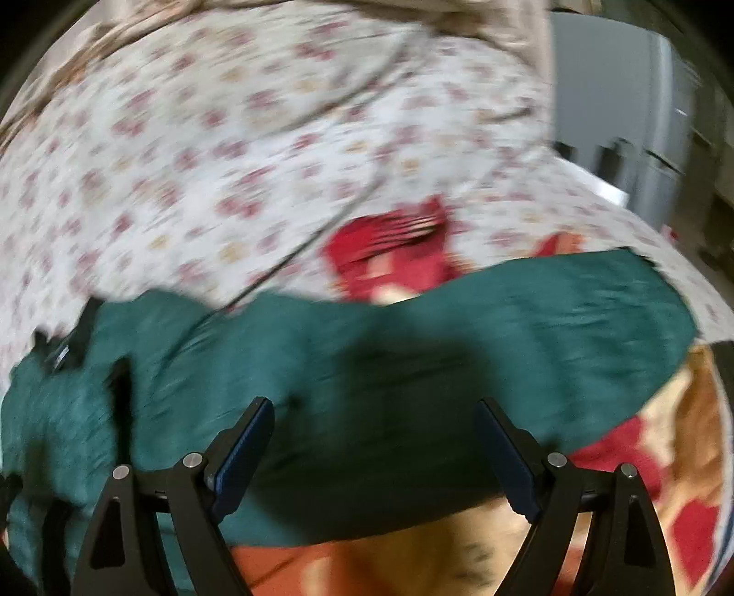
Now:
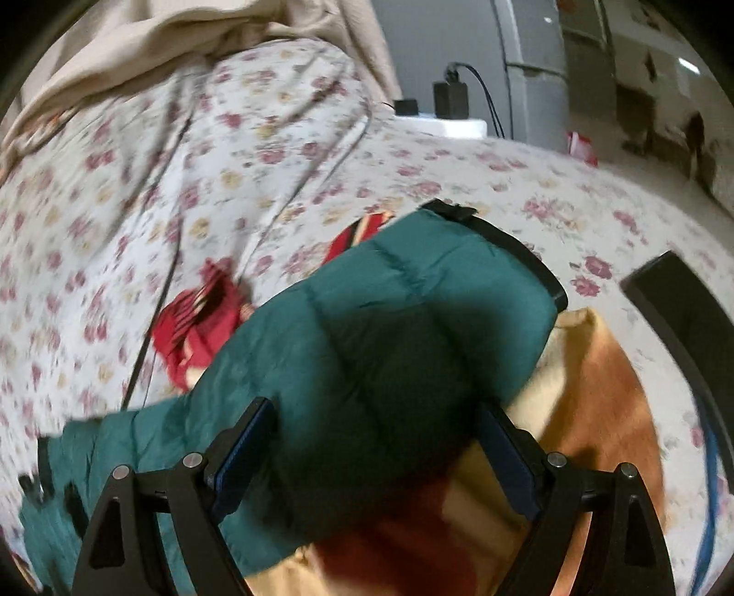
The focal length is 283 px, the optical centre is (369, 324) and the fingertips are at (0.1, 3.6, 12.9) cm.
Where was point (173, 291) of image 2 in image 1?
[365, 207]
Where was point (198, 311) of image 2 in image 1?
[414, 236]
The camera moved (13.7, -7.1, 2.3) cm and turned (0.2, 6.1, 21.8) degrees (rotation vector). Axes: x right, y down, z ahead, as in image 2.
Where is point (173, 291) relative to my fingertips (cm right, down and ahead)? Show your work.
Match in image 1: (365, 207)
Lens distortion: too large to triangulate
Depth ≈ 25.6 cm
Right of the camera ≈ -21.7 cm
Down from the camera ≈ -3.7 cm
Offset = (right, down, depth) - fingertips = (-21.7, -3.7, 25.6) - (0.1, 3.6, 12.9) = (-21.8, -7.3, 12.7) cm
Between the fingers? no
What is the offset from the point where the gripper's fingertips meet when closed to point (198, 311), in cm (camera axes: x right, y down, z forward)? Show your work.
Match in image 1: (414, 236)
Lens distortion: too large to triangulate
Depth ≈ 21.9 cm
Right of the camera ≈ -15.2 cm
Down from the camera ≈ -1.2 cm
Offset = (right, down, depth) - fingertips = (-15.2, -1.2, 21.9) - (0.1, 3.6, 12.9) = (-15.3, -4.8, 9.0) cm
Between the fingers? no
